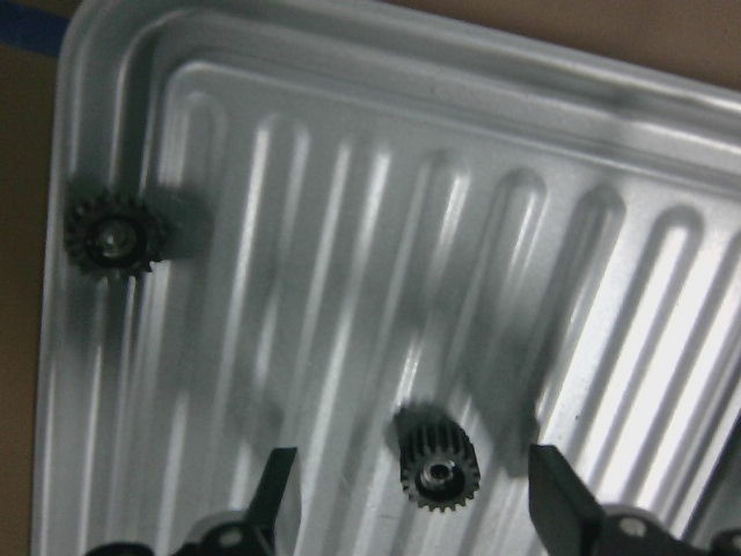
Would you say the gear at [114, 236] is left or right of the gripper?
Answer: That's left.
